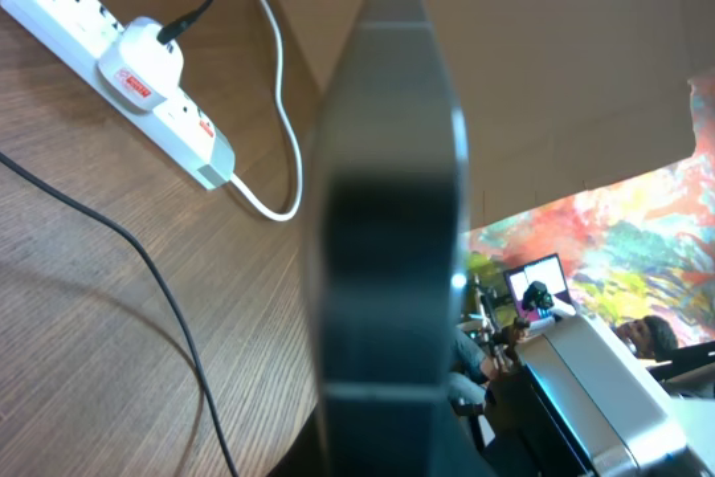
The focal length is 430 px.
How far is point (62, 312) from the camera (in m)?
0.256
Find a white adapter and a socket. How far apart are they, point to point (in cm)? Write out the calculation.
White adapter: pixel (139, 64), depth ≈ 30.7 cm
Socket: pixel (74, 25), depth ≈ 30.0 cm
Offset across the image ≈ 4.9 cm
Depth offset = 30.7 - 30.0 = 0.7 cm
Total distance = sqrt(offset across the image^2 + depth offset^2) = sqrt(4.9^2 + 0.7^2) = 4.9 cm
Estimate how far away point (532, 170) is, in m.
0.862
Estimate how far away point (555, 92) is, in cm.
77.9
